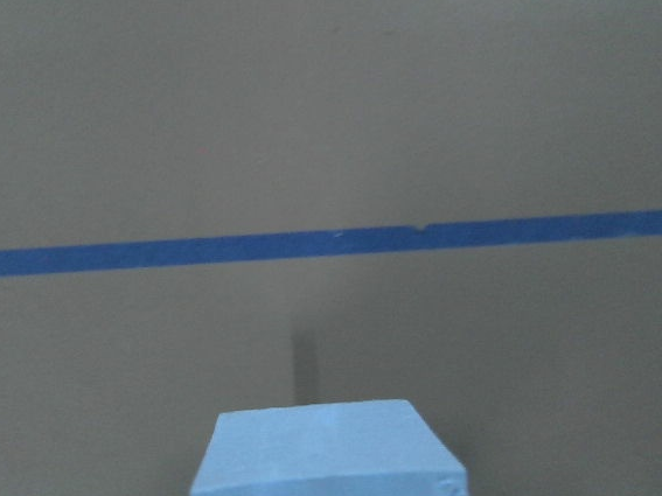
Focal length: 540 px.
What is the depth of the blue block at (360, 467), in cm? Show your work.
True span ≈ 5.7 cm
Edge pixels: (200, 467), (462, 467)
Span in pixels = 462 - 200 = 262 px
Depth = focal length * true span / span in pixels = 540 * 5.7 / 262 = 11.7 cm
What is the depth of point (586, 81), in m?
0.204
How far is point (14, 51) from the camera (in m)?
0.196
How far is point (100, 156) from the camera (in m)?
0.197
